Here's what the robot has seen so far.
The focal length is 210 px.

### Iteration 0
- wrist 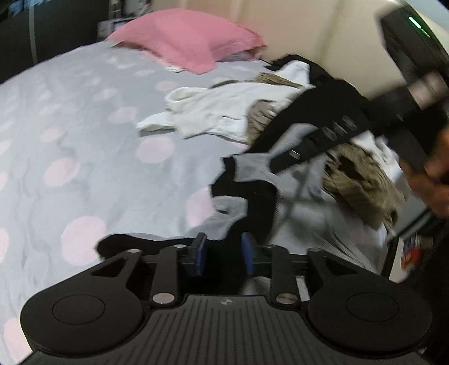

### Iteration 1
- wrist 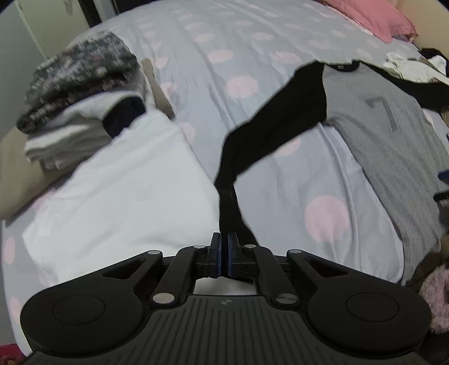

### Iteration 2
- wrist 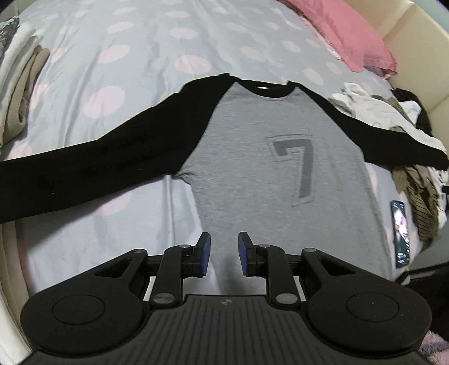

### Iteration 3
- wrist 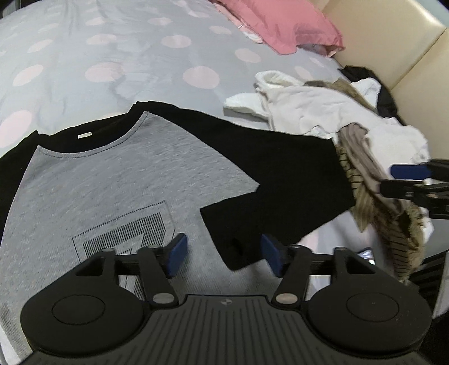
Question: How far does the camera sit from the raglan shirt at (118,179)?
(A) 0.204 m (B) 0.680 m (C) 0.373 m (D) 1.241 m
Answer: (A)

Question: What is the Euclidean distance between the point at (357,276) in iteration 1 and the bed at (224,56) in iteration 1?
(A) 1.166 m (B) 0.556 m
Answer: (B)

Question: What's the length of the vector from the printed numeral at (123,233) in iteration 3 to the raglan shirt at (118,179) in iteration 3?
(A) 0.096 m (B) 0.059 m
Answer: (B)

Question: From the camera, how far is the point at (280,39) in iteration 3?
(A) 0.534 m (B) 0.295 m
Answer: (A)

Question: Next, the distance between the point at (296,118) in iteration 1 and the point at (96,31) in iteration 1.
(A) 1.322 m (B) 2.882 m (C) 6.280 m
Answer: (A)

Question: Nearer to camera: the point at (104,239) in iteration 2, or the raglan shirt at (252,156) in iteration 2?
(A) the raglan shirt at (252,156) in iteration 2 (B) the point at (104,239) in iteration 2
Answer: (B)

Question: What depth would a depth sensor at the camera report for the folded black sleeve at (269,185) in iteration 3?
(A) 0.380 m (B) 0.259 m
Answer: (B)

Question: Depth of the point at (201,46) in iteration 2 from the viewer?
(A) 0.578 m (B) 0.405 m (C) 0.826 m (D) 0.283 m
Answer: (B)

